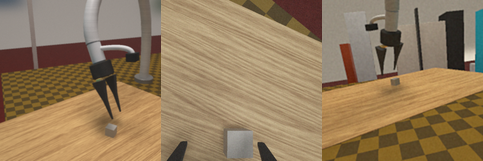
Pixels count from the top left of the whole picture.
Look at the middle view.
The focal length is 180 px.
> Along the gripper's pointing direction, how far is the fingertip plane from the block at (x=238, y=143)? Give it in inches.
1.0 in in the pointing direction.
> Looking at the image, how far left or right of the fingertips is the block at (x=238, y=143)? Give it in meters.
Around 0.016 m right.
